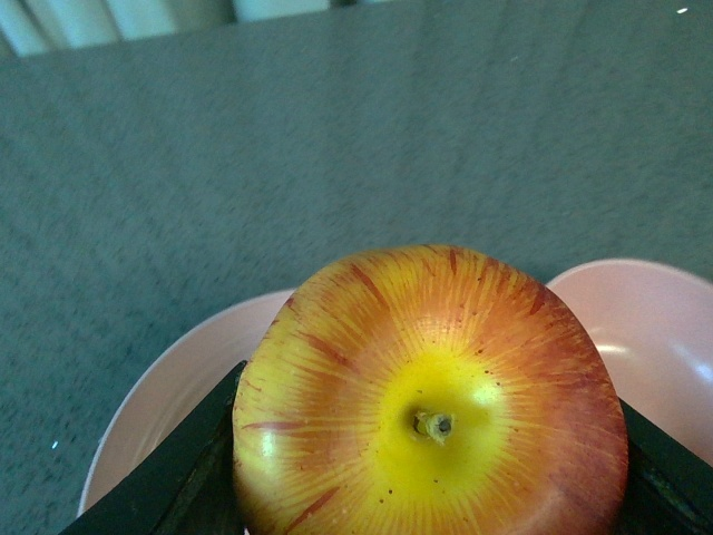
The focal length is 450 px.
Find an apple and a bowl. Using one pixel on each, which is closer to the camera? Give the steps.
Apple: at (429, 396), depth ≈ 6.9 cm
Bowl: at (658, 323), depth ≈ 24.0 cm
Depths: 6.9 < 24.0
Closer: apple
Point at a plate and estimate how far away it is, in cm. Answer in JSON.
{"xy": [168, 378], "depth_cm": 21.8}
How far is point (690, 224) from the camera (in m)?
0.315
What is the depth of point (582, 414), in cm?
6.7
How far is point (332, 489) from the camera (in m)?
0.062
